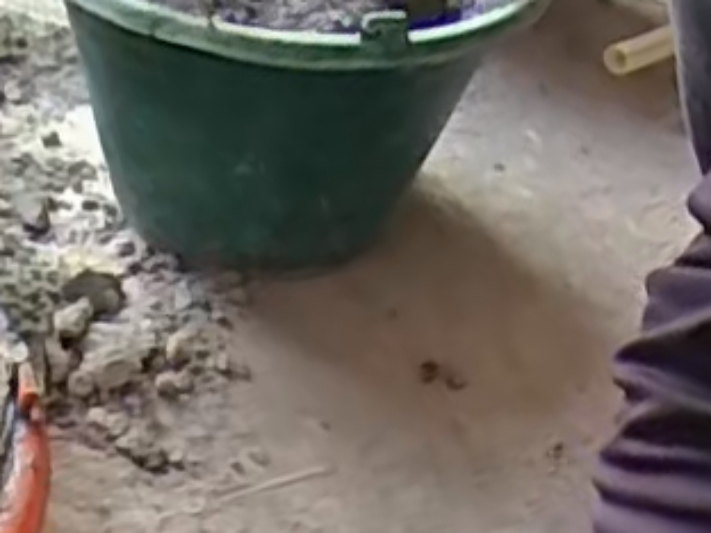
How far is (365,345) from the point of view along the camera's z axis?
0.691 meters

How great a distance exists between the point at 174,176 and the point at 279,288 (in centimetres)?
8.9

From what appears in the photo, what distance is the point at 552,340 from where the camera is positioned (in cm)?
70.9

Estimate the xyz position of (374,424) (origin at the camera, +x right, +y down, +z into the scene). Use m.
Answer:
(0.009, 0.078, 0.647)

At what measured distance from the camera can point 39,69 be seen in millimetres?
838

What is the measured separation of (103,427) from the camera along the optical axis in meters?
0.613

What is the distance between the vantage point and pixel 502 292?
73.8cm

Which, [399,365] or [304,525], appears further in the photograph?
[399,365]

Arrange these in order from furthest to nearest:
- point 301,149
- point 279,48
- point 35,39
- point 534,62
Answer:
point 534,62 → point 35,39 → point 301,149 → point 279,48

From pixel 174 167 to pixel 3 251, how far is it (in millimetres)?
113

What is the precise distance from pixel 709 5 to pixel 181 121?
272 mm

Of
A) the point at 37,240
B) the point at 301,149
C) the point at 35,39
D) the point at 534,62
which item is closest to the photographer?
the point at 301,149

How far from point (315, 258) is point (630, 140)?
0.272 meters

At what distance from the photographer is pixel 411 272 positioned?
2.444 ft

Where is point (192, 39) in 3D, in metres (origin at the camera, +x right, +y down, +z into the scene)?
(-0.072, -0.100, 0.569)

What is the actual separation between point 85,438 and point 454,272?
0.801 feet

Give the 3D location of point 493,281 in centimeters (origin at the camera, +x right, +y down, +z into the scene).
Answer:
(7.8, 0.8, 74.6)

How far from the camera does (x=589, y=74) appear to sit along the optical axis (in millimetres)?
966

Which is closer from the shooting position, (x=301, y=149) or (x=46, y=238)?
(x=301, y=149)

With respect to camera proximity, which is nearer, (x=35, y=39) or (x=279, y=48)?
(x=279, y=48)

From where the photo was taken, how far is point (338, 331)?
0.695m

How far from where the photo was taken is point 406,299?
0.723 m

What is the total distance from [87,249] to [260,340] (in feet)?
0.368
